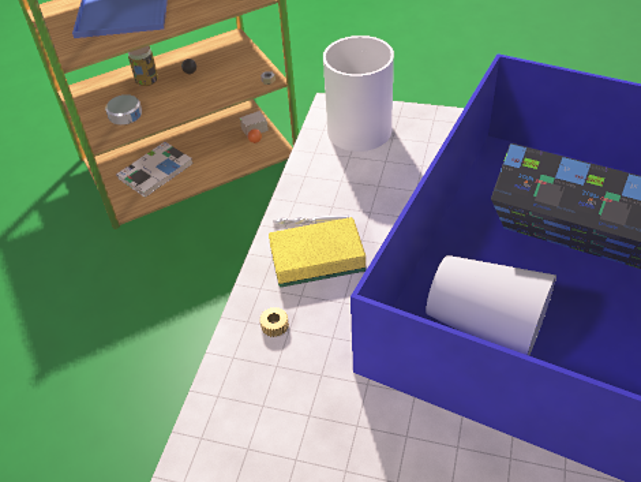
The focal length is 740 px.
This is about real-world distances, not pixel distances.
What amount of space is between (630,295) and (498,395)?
0.227 m

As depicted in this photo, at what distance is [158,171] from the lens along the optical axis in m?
2.024

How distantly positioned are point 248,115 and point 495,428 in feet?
5.232

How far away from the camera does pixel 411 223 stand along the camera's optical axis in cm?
73.8

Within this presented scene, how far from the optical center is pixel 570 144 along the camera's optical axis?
911mm

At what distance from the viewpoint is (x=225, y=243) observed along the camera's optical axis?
1859 millimetres

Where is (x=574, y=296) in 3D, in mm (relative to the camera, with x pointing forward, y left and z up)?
(776, -264, -58)

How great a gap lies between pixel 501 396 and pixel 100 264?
4.562 ft

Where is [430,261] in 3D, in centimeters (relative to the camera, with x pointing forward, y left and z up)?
(81.9, -12.1, -2.3)

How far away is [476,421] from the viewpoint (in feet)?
2.246

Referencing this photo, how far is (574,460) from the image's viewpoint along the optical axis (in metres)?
0.654

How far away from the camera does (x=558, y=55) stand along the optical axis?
2331mm

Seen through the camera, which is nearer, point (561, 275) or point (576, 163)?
point (576, 163)

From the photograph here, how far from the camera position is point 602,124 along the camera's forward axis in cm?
87.4

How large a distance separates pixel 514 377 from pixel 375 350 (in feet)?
0.427

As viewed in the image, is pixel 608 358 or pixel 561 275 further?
pixel 561 275
